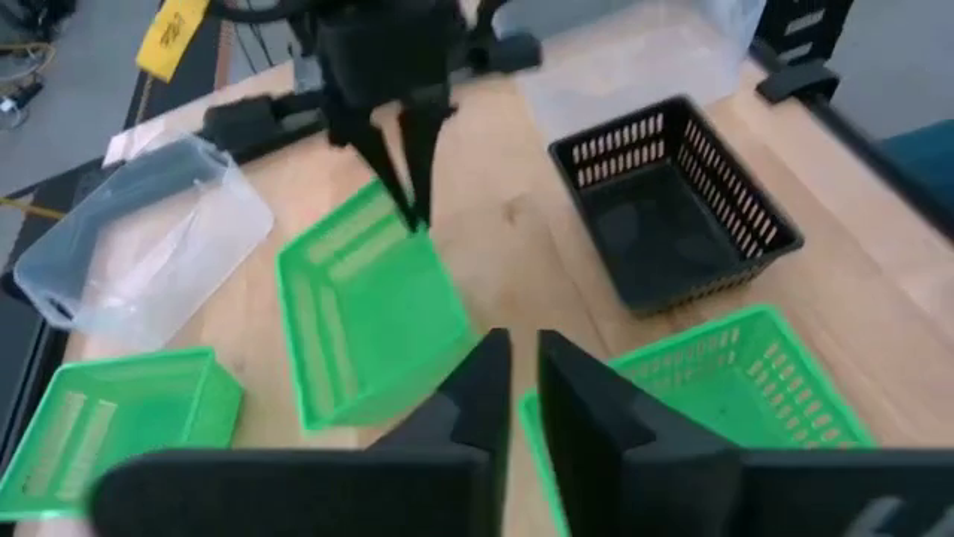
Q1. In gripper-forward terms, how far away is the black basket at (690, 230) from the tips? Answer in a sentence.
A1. In the gripper's forward direction, the gap from the tips to the black basket at (690, 230) measures 255 millimetres.

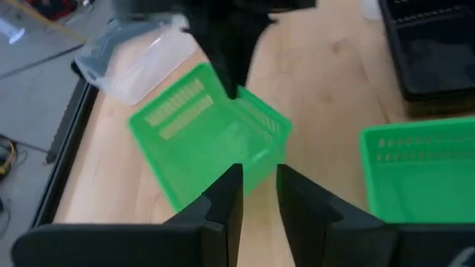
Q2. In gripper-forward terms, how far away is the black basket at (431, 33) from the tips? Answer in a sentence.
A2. In the gripper's forward direction, the gap from the tips to the black basket at (431, 33) measures 217 millimetres.

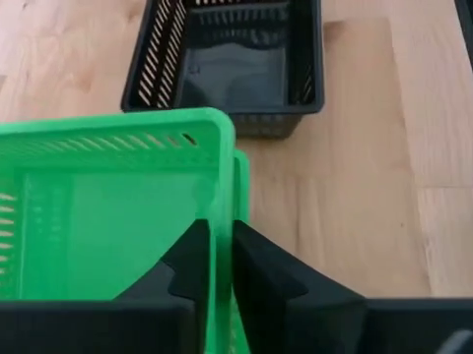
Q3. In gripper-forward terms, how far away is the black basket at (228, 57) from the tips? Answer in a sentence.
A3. In the gripper's forward direction, the gap from the tips to the black basket at (228, 57) measures 175 millimetres.

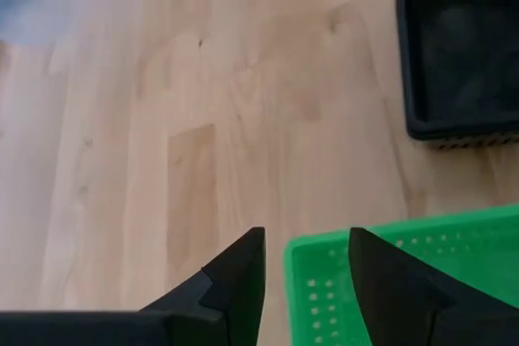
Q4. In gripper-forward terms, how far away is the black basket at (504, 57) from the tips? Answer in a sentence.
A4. In the gripper's forward direction, the gap from the tips to the black basket at (504, 57) measures 142 millimetres.

